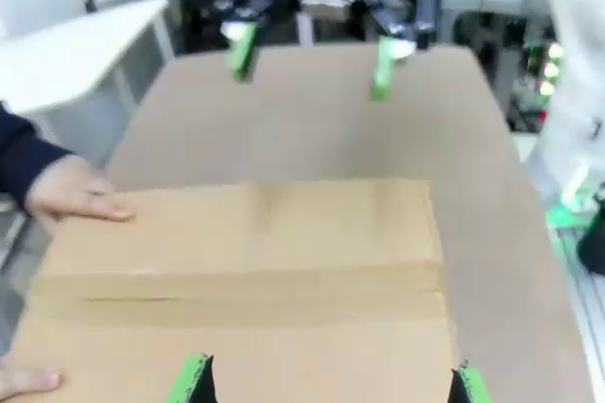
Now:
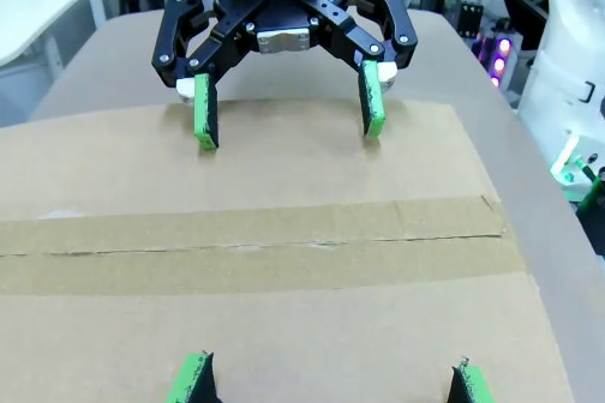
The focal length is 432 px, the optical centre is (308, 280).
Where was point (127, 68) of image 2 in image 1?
[194, 116]
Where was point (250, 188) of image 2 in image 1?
[282, 254]
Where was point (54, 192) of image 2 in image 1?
[151, 250]
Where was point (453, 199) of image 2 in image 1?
[420, 262]
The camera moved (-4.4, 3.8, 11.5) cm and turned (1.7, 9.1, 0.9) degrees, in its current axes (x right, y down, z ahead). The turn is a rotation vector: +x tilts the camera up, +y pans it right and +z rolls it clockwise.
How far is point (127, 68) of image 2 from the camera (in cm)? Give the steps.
Match in image 1: (194, 116)
Lens distortion: too large to triangulate
Depth ≈ 46.6 cm
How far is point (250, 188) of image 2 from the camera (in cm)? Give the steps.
Match in image 1: (282, 254)
Lens distortion: small
With the camera's turn undone = (282, 254) rotated by (-1.7, -9.1, -0.9) degrees = (212, 267)
Parallax in y = 267 - 188 = 79 px
Pixels from centre = 267 - 280 = -13 px
Depth = (focal length * move down - pixels from centre * move ahead) / parallax = (432 * 3.8 - (-13) * 11.5) / 79 = (1641.6 - (-149.5)) / 79 = 1791.1 / 79 = 22.7 cm
